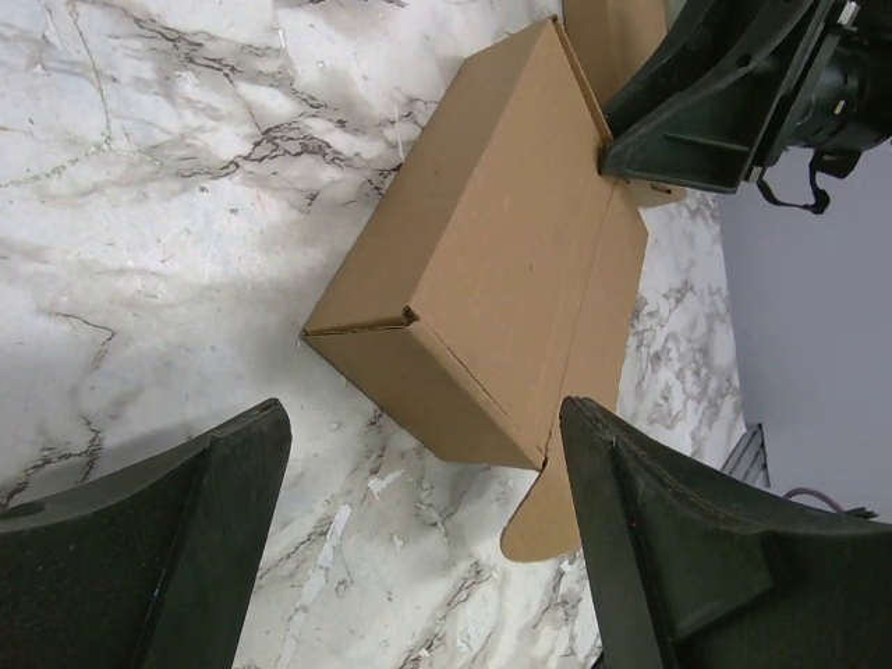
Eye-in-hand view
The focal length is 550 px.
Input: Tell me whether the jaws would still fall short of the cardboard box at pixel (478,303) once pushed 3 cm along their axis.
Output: yes
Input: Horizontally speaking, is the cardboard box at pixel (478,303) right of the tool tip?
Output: yes
